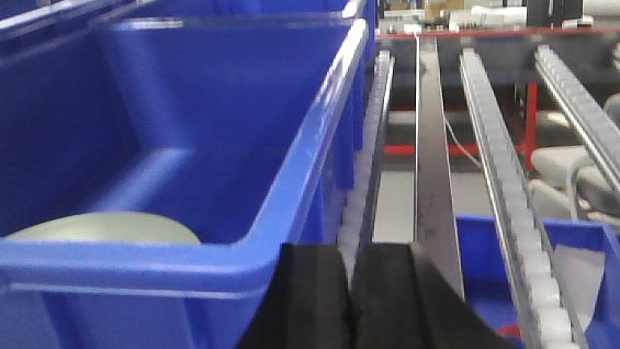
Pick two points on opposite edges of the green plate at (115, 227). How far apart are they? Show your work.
Real size ~ 14.1 cm
Opposite edges: (35, 225), (190, 229)
Size in the image = sqrt((190 - 35)**2 + (229 - 225)**2) = 155 px
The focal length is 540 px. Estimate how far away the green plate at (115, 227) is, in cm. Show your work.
Depth = focal length * real size / size in the image = 540 * 14.1 / 155 = 49.1 cm
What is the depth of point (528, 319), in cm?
44.3
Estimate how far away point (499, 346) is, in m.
0.081
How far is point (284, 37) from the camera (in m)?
0.659
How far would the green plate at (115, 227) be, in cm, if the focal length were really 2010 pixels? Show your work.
Depth = focal length * real size / size in the image = 2010 * 14.1 / 155 = 182.8 cm
